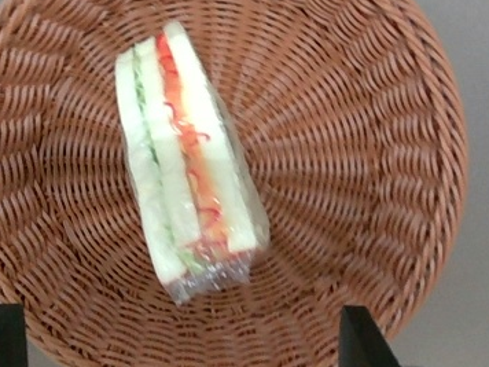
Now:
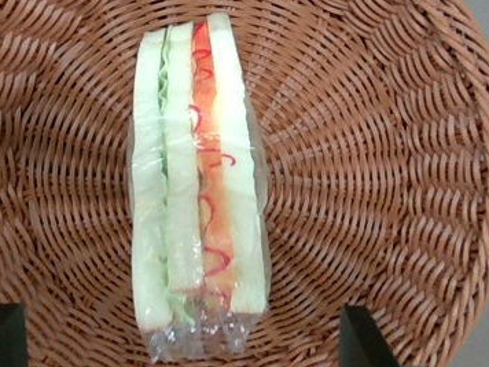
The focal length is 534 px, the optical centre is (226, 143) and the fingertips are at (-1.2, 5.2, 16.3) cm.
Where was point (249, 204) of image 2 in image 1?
[226, 166]
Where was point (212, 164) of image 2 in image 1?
[191, 143]
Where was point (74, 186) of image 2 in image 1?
[96, 198]
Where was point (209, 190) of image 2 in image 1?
[192, 164]
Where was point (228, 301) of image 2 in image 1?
[226, 245]
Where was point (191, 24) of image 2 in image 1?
[153, 37]
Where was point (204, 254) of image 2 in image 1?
[198, 213]
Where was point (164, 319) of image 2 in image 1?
[178, 271]
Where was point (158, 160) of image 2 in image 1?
[148, 152]
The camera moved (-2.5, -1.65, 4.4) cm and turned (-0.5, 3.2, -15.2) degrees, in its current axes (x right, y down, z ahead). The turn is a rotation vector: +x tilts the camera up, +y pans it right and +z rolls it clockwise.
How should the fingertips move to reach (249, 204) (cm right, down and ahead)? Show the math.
Match in image 1: (226, 166)
Lens distortion: small
Without the rotation = (226, 166) rotated by (0.5, -3.2, 15.2) degrees = (191, 157)
Disparity in x = 191 − 249 = -58 px
Pixels from centre = 191 − 226 = -35 px
Depth = (focal length × move right − pixels from centre × move ahead) ÷ disparity = (534 × (-2.5) − (-35) × 4.4) ÷ (-58) = (-1335 − (-154)) ÷ (-58) = -1181 ÷ (-58) = 20.4 cm
Right of the camera = (x − centre x) × depth ÷ focal length = (249 − 226) × 20.4 ÷ 534 = 0.9 cm
Down from the camera = (y − centre y) × depth ÷ focal length = (204 − 143) × 20.4 ÷ 534 = 2.3 cm
From the fingertips = (right, down, depth) − fingertips = (0.9, 2.3, 20.4) − (-1.2, 5.2, 16.3) = (2.1, -2.9, 4.1) cm
Between the fingers? no
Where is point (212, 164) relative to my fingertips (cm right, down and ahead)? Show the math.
Match in image 1: (191, 143)
Lens distortion: small
Without the rotation = (191, 143) rotated by (0.5, -3.2, 15.2) degrees = (163, 125)
Disparity in x = 163 − 212 = -49 px
Pixels from centre = 163 − 226 = -63 px
Depth = (focal length × move right − pixels from centre × move ahead) ÷ disparity = (534 × (-2.5) − (-63) × 4.4) ÷ (-49) = (-1335 − (-277.2)) ÷ (-49) = -1057.8 ÷ (-49) = 21.6 cm
Right of the camera = (x − centre x) × depth ÷ focal length = (212 − 226) × 21.6 ÷ 534 = -0.6 cm
Down from the camera = (y − centre y) × depth ÷ focal length = (164 − 143) × 21.6 ÷ 534 = 0.8 cm
From the fingertips = (right, down, depth) − fingertips = (-0.6, 0.8, 21.6) − (-1.2, 5.2, 16.3) = (0.6, -4.4, 5.3) cm
Between the fingers? no
